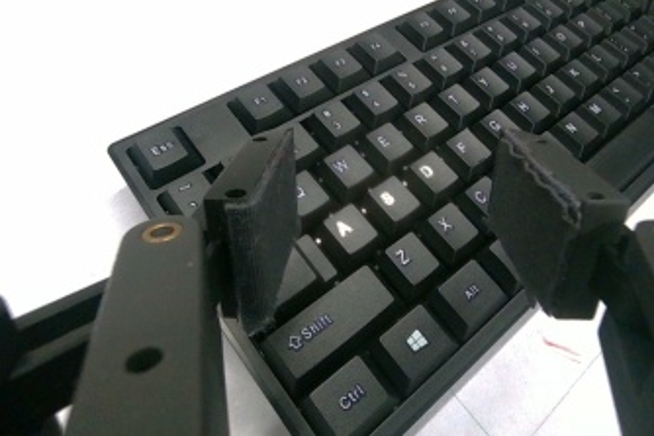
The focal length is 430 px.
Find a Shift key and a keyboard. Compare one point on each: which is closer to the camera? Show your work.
Shift key: pixel (310, 345), depth: about 11.6 cm
Keyboard: pixel (604, 59), depth: about 19.6 cm
Depths: 11.6 < 19.6
Closer: Shift key
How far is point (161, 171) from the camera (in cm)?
13.6
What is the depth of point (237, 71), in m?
0.189
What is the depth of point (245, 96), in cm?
15.5
